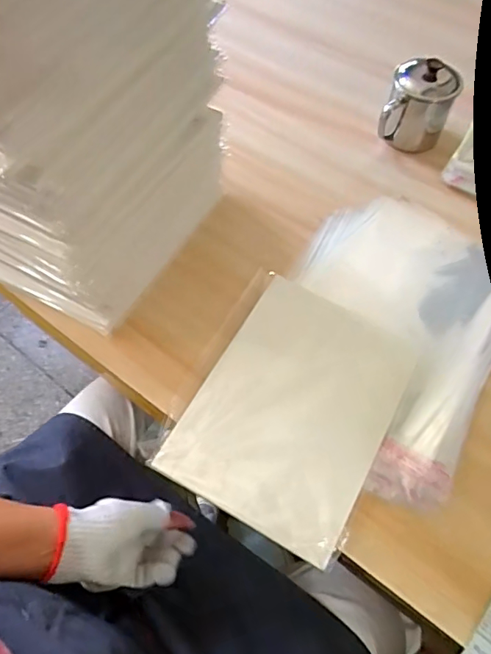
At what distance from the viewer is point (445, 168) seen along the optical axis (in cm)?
68.4

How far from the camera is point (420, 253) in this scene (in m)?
0.625

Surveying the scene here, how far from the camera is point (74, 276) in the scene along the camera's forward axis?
0.453 m

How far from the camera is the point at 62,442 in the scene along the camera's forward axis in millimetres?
579

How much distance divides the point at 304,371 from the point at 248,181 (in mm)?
287

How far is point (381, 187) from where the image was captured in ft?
2.234

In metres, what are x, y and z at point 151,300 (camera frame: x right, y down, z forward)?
(-0.111, -0.032, 0.584)

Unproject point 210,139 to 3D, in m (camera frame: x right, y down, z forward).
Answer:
(-0.040, -0.214, 0.566)

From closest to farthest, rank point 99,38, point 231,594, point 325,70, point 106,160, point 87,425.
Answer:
point 99,38, point 106,160, point 231,594, point 87,425, point 325,70

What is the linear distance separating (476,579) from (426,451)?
117 mm

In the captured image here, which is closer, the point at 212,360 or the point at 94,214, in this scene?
the point at 94,214

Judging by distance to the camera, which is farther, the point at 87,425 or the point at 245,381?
the point at 87,425

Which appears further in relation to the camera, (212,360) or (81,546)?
(212,360)

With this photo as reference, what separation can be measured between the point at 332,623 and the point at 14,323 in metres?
1.314

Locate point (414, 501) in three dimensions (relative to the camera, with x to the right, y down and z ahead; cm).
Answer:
(16.1, 16.7, 47.2)

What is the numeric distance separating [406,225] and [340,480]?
13.81 inches

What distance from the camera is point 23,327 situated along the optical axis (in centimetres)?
148.7

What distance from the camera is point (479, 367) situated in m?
0.546

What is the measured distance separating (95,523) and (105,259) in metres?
0.244

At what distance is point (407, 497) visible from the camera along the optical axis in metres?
0.474

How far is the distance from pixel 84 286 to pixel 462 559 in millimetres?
431

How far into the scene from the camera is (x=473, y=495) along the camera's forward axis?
0.474 metres

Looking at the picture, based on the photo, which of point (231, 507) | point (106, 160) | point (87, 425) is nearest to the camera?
point (106, 160)
